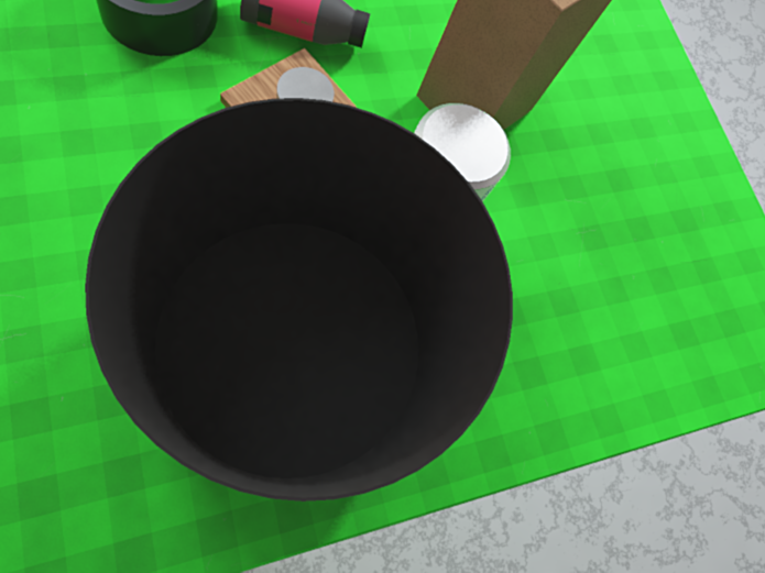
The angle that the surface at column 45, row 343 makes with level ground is 0°.
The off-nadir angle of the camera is 23°.
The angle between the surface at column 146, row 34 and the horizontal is 90°.
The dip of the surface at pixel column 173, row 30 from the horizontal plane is 90°.
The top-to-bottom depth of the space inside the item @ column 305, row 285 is 14 cm.
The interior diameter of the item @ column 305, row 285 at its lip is 22 cm.
